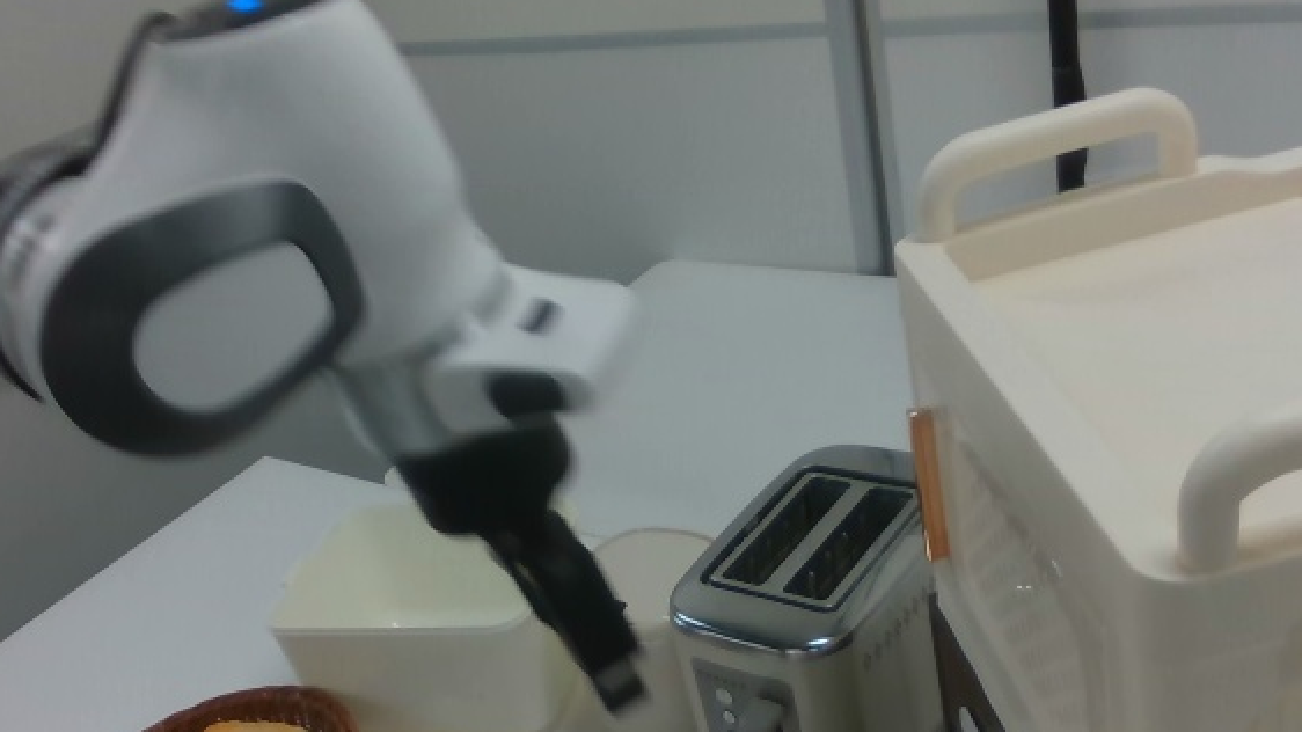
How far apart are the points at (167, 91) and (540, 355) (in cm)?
16.2
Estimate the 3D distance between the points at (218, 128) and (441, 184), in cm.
8.8
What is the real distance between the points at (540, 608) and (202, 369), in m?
0.207
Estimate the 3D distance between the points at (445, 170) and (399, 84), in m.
0.037
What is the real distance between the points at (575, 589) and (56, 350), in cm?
22.9
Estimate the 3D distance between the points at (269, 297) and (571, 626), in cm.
19.6
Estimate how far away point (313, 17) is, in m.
0.491
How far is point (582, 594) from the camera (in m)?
0.602
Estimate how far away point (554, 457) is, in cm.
61.5
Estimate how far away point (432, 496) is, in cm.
60.5
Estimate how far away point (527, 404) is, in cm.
55.6
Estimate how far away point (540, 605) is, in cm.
63.8
